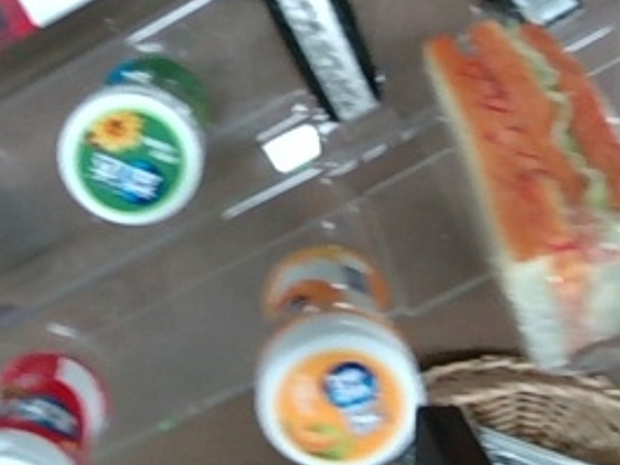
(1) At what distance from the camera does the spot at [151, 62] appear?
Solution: Around 40.5 cm.
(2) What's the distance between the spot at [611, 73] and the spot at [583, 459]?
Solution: Around 22.1 cm.
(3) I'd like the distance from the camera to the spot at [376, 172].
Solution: Around 51.4 cm.
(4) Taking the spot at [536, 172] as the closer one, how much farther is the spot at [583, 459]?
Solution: Around 25.6 cm.
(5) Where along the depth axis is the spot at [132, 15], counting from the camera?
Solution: Around 46.9 cm.
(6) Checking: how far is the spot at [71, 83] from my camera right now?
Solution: Around 48.0 cm.
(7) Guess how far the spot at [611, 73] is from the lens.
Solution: Around 51.8 cm.
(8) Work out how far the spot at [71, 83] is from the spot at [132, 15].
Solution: Around 5.1 cm.
